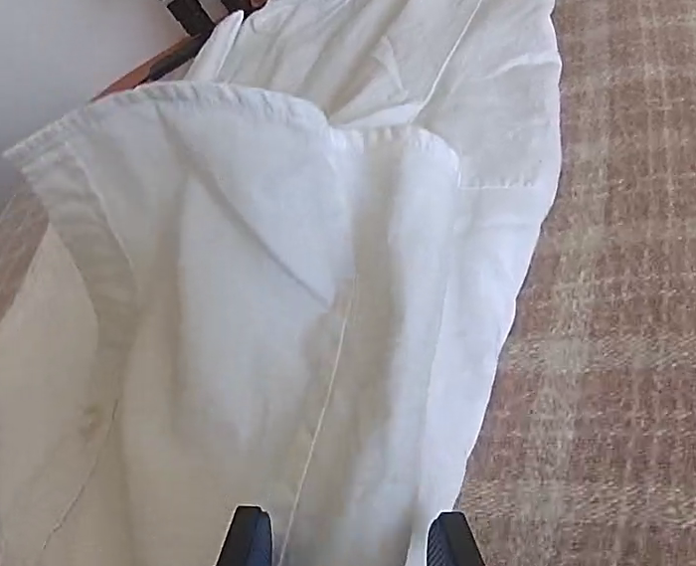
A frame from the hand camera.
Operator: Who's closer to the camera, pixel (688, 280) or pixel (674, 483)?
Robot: pixel (674, 483)
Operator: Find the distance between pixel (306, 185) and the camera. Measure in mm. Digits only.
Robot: 150
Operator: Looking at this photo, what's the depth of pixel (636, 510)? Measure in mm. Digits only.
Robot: 115
